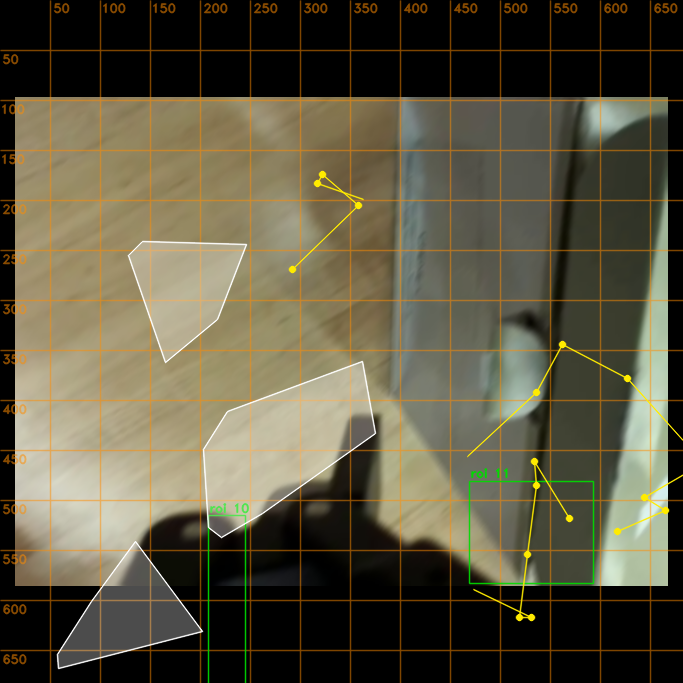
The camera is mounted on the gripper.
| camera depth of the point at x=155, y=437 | 33.7 cm |
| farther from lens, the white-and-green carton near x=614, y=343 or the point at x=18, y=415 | The point at x=18, y=415 |
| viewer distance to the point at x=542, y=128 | 17.8 cm |
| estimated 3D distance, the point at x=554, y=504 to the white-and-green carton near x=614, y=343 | 5.8 cm |
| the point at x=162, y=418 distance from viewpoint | 33.5 cm |
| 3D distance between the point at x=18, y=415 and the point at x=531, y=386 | 23.9 cm |
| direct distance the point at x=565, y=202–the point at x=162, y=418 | 23.0 cm |
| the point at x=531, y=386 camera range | 18.8 cm |
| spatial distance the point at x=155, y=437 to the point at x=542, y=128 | 23.9 cm |
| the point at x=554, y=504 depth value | 19.1 cm |
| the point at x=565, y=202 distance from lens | 17.2 cm |
